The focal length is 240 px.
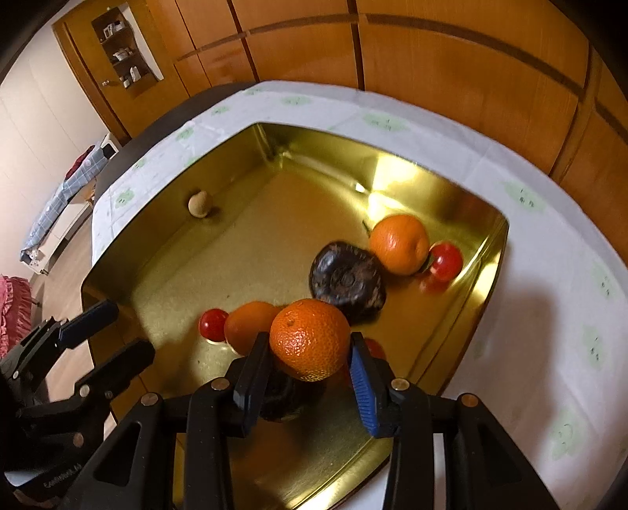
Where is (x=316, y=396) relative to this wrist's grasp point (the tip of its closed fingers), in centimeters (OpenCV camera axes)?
(0.4, 4.4, 1.5)

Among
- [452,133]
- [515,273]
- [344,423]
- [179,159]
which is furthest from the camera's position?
[179,159]

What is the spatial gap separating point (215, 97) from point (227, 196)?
1.697 feet

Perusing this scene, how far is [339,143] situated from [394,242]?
0.114 metres

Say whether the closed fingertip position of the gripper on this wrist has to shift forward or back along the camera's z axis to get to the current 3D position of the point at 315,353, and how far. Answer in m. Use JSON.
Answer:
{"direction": "back", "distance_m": 0.032}

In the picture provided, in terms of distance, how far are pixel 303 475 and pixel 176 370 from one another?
0.129m

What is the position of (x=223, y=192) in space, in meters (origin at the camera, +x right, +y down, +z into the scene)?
(-0.099, -0.095, 0.257)

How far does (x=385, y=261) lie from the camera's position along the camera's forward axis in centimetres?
14.7

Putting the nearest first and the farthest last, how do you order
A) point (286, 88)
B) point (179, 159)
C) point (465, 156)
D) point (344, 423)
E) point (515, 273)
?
1. point (344, 423)
2. point (515, 273)
3. point (465, 156)
4. point (179, 159)
5. point (286, 88)

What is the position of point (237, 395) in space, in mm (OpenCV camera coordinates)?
(-24, 41, 71)

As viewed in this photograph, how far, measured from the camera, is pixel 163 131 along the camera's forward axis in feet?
1.553

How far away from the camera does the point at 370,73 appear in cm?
32.0

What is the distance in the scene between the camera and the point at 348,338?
0.350 ft

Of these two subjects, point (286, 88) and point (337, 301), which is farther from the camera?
point (286, 88)

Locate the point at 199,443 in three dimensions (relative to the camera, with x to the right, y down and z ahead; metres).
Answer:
(-0.030, 0.046, 0.048)

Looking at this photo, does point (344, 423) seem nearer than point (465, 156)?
Yes

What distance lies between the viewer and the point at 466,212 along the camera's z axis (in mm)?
147

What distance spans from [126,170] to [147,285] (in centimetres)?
41.4

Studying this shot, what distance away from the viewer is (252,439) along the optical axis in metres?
0.135

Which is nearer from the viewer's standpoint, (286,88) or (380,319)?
(380,319)

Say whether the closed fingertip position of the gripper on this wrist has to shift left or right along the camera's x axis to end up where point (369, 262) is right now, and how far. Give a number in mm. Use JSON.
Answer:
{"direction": "right", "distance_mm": 35}

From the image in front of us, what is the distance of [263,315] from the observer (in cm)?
14.5

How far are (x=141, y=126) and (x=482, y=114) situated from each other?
2693 mm

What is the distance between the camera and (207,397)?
6.8 centimetres

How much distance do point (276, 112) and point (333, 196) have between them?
0.844 ft

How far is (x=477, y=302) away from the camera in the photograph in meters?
0.112

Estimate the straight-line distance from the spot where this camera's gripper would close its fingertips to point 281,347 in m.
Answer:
0.032
